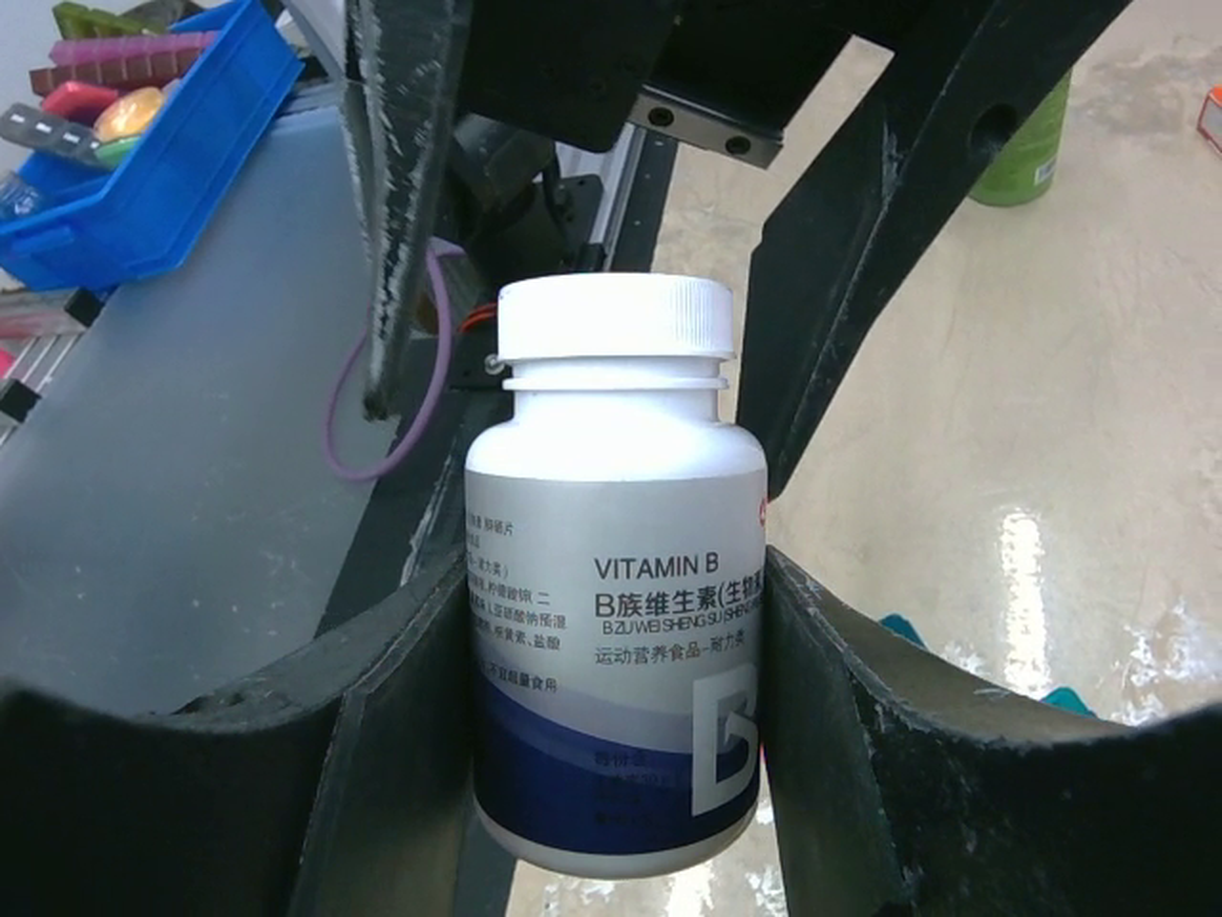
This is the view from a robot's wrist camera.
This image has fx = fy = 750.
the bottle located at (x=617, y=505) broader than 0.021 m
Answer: yes
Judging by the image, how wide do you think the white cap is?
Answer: ~0.01 m
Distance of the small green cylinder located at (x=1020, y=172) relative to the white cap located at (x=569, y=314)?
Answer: ~0.42 m
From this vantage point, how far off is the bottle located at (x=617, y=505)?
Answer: ~0.10 m
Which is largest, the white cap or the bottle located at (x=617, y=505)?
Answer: the bottle
